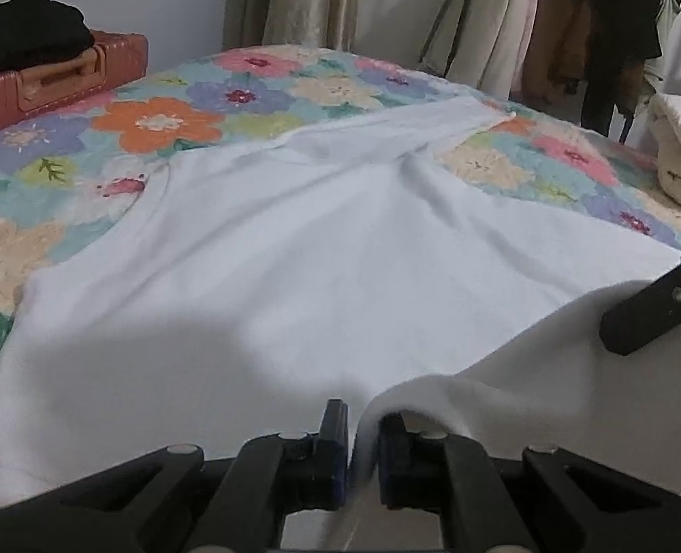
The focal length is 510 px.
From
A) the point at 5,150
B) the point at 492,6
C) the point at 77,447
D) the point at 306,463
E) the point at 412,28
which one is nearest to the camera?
the point at 306,463

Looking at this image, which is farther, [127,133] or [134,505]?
[127,133]

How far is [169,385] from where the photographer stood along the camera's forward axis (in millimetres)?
270

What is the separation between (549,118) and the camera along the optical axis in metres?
0.97

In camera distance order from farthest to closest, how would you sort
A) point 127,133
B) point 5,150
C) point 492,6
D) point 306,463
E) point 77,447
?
point 492,6 > point 127,133 > point 5,150 > point 77,447 > point 306,463

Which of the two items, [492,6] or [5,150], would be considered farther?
[492,6]

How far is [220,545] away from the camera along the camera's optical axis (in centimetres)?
6.1

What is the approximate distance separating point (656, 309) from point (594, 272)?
354 millimetres

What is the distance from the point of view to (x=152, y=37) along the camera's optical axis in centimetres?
117.7

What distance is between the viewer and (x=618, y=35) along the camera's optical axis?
1059 mm

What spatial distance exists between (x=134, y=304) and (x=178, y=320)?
0.03 meters

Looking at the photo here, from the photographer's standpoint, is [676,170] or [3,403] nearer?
[3,403]

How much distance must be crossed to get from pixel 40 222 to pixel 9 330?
0.14m

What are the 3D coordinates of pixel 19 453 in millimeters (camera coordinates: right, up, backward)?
(-159, -85, -203)

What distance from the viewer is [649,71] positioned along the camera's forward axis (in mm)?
1085

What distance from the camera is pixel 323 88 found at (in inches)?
31.75

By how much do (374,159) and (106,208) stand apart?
0.30 metres

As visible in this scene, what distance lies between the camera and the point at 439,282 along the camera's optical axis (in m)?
0.40

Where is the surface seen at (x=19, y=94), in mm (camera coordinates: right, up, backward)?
(-438, 251, -559)

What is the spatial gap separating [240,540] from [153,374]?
233 millimetres

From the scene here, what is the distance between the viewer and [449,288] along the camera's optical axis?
1.283ft

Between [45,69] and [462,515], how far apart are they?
0.77 meters

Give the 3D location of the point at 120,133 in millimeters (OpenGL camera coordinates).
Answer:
(-258, 169, -542)
